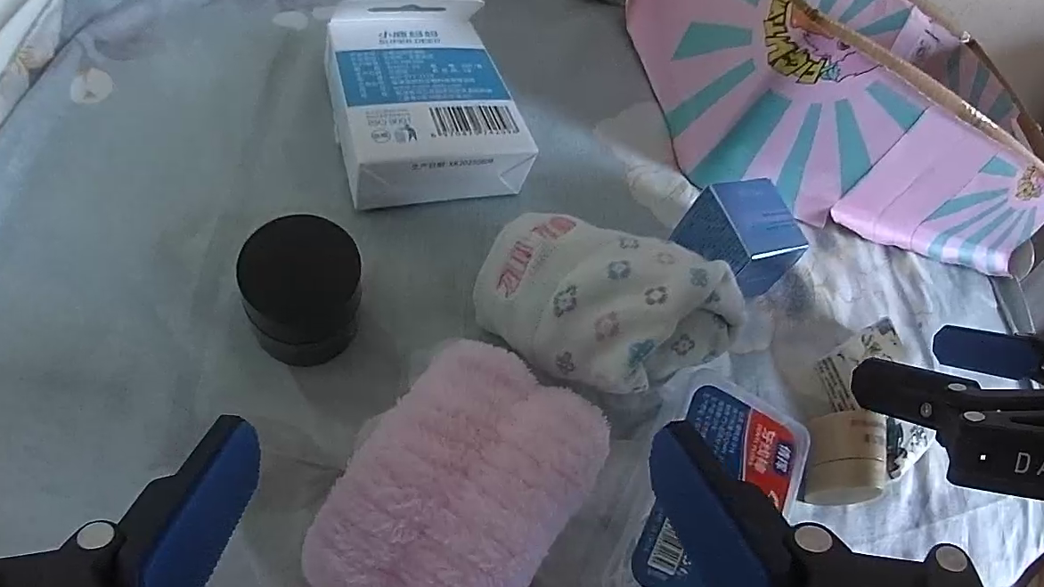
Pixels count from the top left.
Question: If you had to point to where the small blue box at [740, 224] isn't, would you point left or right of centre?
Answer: Left

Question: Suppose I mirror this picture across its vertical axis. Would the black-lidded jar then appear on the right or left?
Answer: Right

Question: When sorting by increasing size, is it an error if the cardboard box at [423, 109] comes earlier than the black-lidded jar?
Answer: Yes

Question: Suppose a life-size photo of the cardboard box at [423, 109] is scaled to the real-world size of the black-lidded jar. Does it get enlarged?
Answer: No

